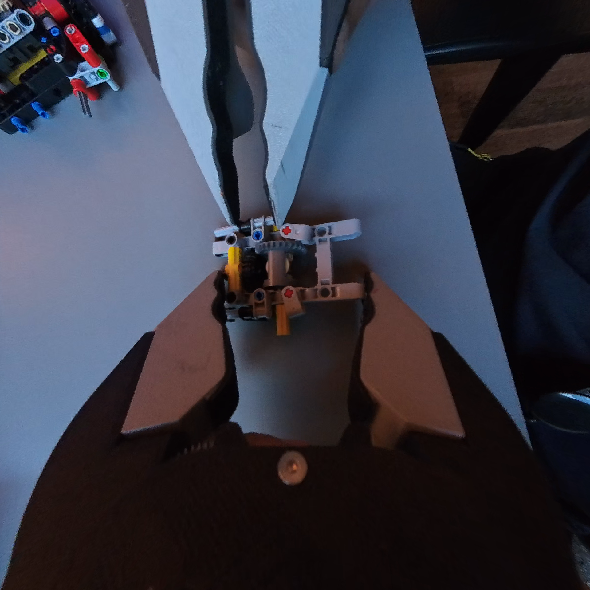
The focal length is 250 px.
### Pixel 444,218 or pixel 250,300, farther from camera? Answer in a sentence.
Pixel 444,218 is more distant.

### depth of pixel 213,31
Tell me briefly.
Roughly 94mm.

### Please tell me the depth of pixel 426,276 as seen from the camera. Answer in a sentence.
I'd estimate 152mm.

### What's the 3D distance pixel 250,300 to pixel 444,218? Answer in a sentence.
I'd say 131mm.

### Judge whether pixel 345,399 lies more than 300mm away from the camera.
nope

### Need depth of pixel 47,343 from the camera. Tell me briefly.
Roughly 147mm from the viewpoint.

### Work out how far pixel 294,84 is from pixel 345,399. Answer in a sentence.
That's roughly 150mm.

